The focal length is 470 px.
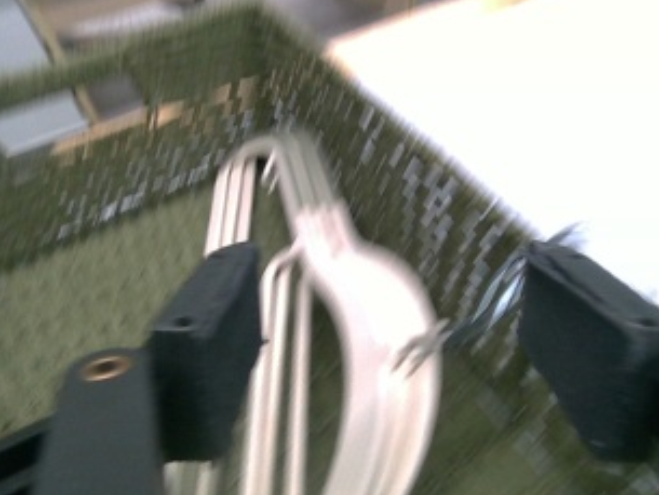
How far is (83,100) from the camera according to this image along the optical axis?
1321mm

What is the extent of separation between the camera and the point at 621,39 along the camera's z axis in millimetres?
457

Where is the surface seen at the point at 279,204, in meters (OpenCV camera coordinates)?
(-0.035, -0.031, 0.337)

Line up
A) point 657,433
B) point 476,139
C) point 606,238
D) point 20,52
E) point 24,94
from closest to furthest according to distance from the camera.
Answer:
1. point 657,433
2. point 24,94
3. point 606,238
4. point 476,139
5. point 20,52

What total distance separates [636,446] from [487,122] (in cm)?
35.3

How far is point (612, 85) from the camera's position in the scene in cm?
40.9

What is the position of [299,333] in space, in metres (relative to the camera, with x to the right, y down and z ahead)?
(-0.017, 0.049, 0.265)

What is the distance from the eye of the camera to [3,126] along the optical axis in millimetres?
1231

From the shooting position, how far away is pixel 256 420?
0.239 metres

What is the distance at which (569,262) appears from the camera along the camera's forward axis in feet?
0.286

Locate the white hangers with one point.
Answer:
(361, 303)

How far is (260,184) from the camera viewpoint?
0.350 metres

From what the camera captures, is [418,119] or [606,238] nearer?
[606,238]

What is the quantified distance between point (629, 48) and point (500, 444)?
1.377 ft

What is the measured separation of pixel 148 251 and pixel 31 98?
0.110 meters

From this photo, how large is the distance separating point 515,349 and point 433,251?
2.28 inches

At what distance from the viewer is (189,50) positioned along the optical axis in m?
0.291

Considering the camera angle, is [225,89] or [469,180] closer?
[469,180]
